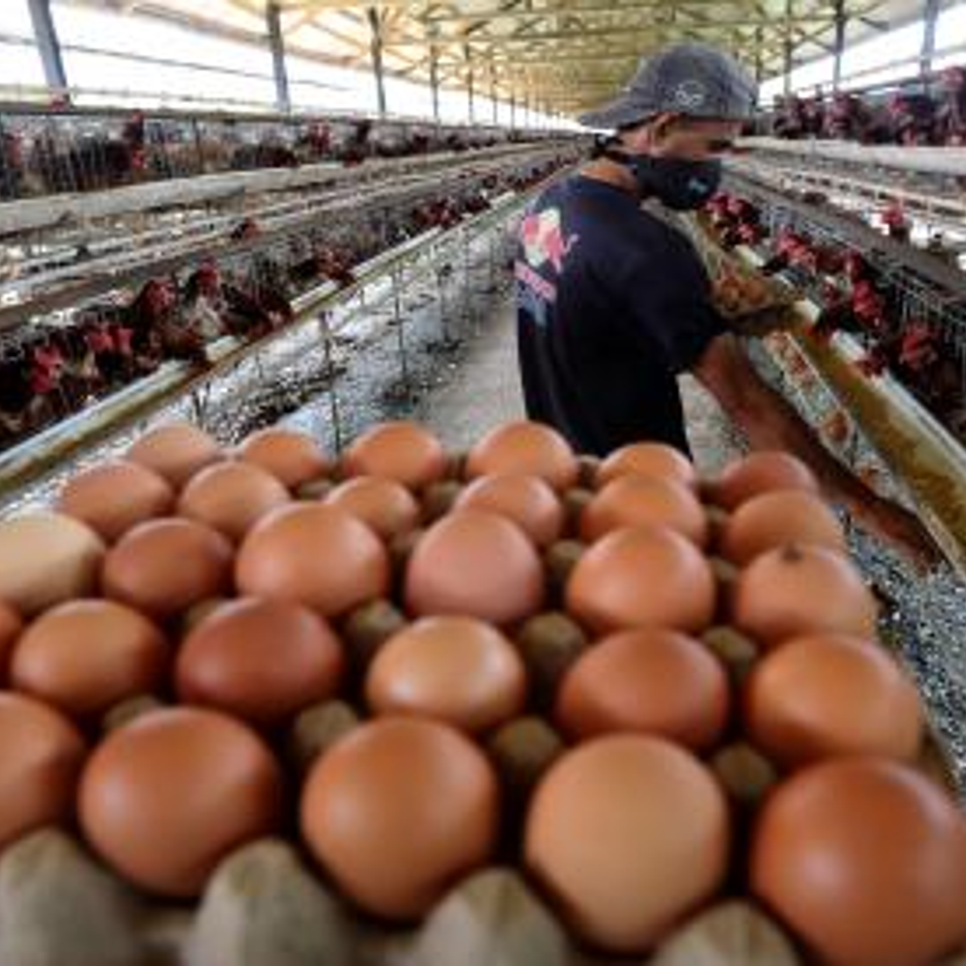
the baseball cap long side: 0.8 feet
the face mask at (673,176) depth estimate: 5.7 feet
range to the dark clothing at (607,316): 5.6 feet
